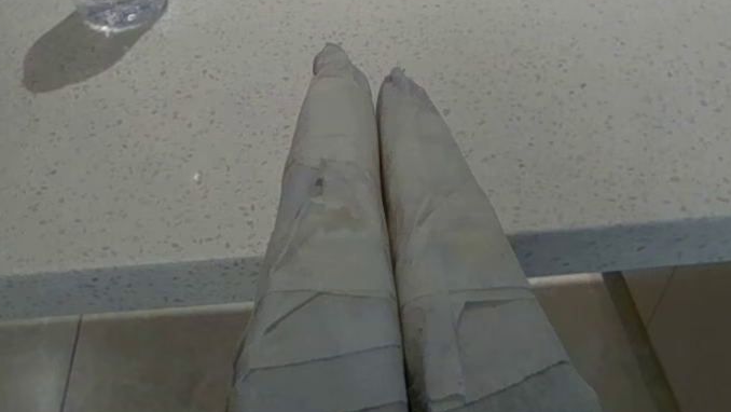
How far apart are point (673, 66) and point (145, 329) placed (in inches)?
43.72

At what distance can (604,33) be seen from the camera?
1.419 feet

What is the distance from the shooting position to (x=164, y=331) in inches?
51.16

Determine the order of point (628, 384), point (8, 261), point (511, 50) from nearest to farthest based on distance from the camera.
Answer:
point (8, 261)
point (511, 50)
point (628, 384)

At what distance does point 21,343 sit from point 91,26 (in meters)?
1.021

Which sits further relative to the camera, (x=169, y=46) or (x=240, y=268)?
(x=169, y=46)

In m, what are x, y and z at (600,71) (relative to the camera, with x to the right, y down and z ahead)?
(0.137, -0.079, 0.410)

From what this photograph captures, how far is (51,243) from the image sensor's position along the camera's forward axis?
337 mm

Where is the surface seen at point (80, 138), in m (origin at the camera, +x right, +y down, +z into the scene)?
(-0.163, -0.038, 0.384)

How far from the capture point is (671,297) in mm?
1100

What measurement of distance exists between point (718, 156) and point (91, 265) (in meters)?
0.320

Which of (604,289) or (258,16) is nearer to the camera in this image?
(258,16)

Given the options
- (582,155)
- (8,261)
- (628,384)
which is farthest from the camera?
(628,384)

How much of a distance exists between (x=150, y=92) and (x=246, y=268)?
144 mm

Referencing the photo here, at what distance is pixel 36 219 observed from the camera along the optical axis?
347 mm

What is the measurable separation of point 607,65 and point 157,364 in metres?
1.062

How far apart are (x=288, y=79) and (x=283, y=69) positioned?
11 millimetres

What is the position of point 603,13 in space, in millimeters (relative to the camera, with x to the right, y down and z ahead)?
(153, -124, 446)

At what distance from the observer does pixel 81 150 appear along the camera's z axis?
0.378m

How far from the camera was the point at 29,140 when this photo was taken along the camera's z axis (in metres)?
0.384

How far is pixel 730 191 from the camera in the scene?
353mm

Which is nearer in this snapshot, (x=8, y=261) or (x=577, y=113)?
(x=8, y=261)

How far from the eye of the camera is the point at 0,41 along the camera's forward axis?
17.57 inches
